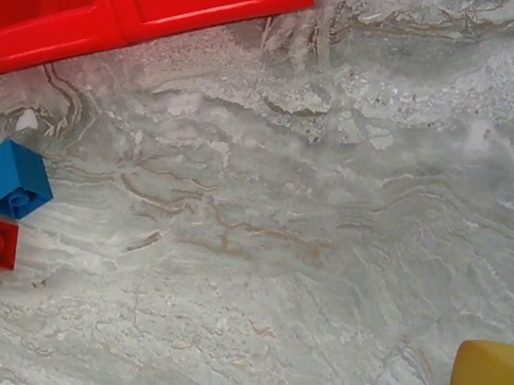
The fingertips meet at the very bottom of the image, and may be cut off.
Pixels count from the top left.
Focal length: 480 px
Question: Looking down the gripper's axis, how far ahead of the tips is the blue brick at column 11, row 174? No need to be exact. Tell me briefly.
Answer: About 21cm.

Question: Say whether the blue brick at column 11, row 174 is left of the gripper.
Answer: Yes

